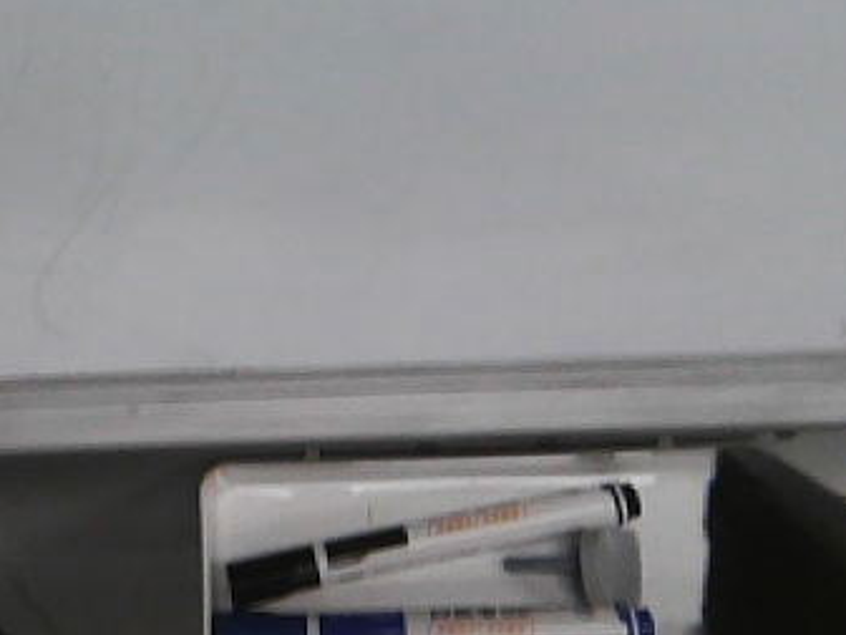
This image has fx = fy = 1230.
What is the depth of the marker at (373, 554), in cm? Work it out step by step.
True size: about 14.2 cm
Endpoints: (229, 586), (637, 496)
Size in the image = sqrt((637 - 229)^2 + (586 - 496)^2) = 418 px
Distance from the camera = focal length * true size / size in the image = 1230 * 14.2 / 418 = 41.8 cm
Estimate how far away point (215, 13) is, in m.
0.26
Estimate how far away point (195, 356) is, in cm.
28.9
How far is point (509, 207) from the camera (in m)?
0.27
